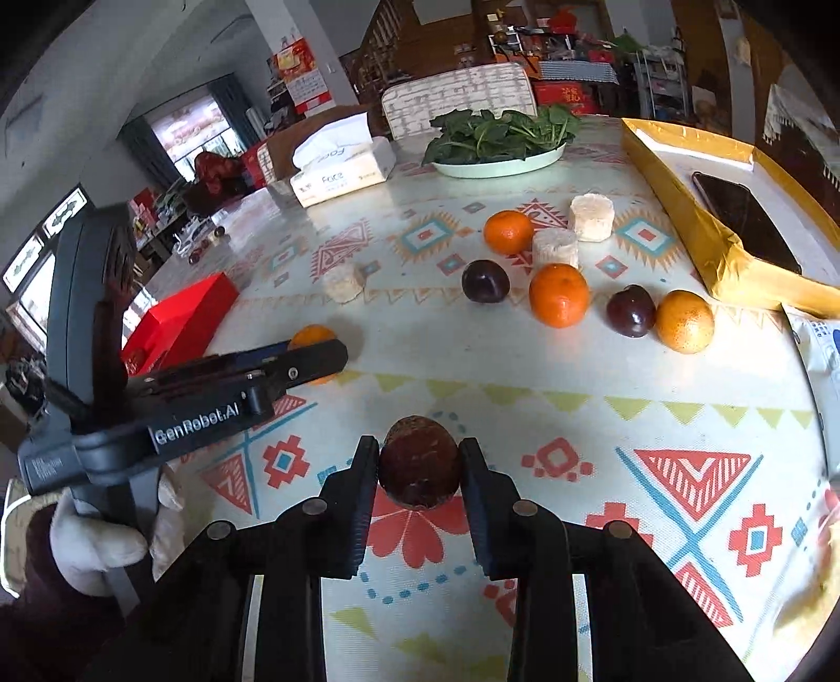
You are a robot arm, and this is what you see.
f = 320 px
### Does the red tray at [173, 325] come before or after the image centre in a right-to-left scan?
After

### Measured horizontally, which side edge of the photo is a longer distance from the red tray at [173, 325]: right or left?
Right

### Swinging the camera to the right, is the orange at [558, 294] lost from view later or earlier than the middle of the current shot?
Later

